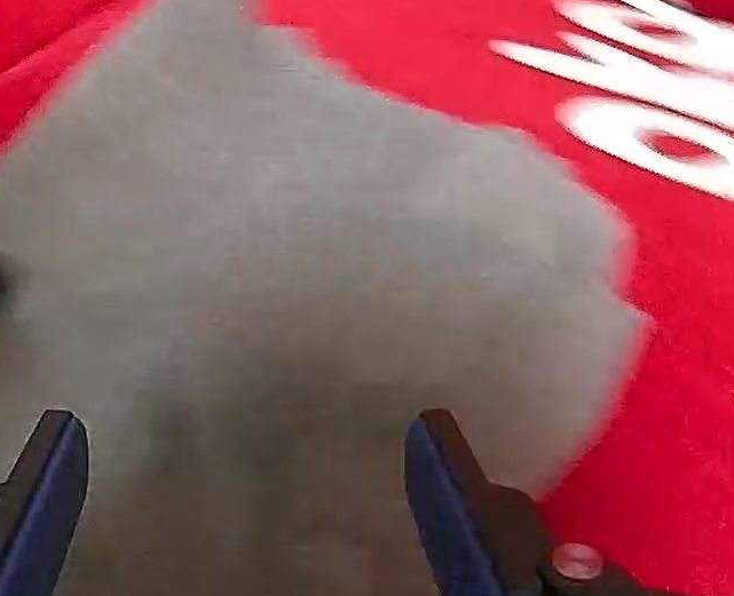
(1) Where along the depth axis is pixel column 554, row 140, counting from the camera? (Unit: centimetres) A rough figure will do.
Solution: 32 cm from the camera.
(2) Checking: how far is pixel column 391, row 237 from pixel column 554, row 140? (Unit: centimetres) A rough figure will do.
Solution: ~15 cm
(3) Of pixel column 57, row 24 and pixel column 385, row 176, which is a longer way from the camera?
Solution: Pixel column 57, row 24 lies farther out.
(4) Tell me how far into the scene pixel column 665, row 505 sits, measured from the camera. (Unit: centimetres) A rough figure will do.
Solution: The camera is 21 cm from pixel column 665, row 505.
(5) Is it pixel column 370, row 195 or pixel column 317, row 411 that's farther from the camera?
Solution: Pixel column 370, row 195 is the farther one.
